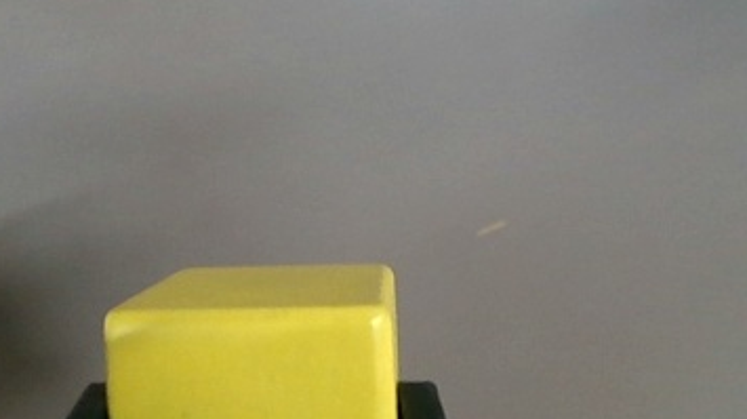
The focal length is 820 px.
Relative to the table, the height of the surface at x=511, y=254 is 0.000 metres.
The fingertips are 0.324 metres off the table.
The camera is 0.478 metres above the table.
